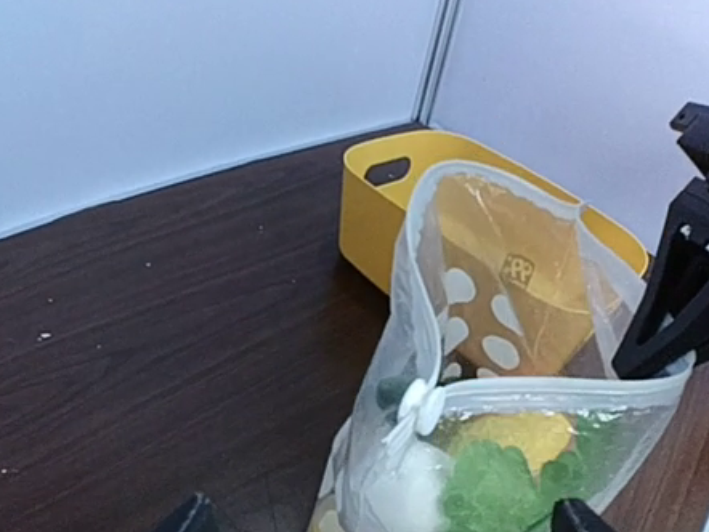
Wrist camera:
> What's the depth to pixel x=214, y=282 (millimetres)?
532 millimetres.
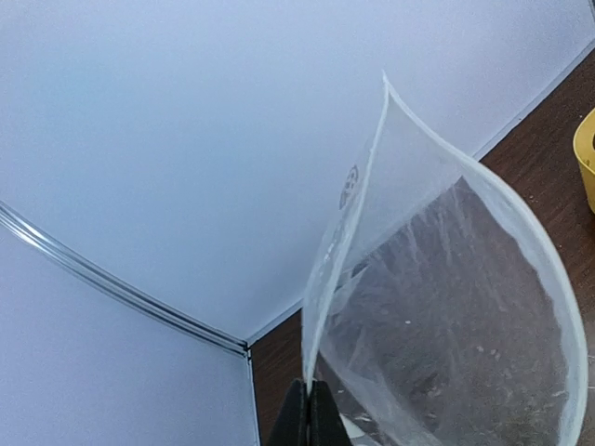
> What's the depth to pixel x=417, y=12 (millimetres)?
383 millimetres.
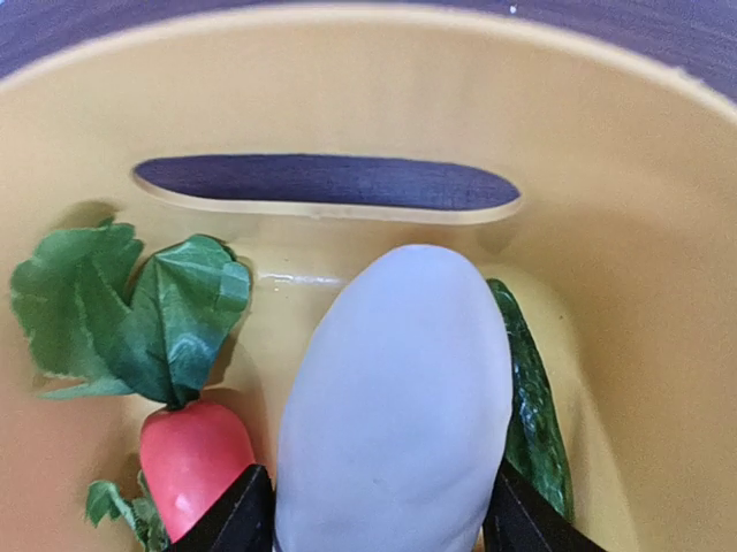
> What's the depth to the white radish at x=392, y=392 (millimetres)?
73 millimetres.
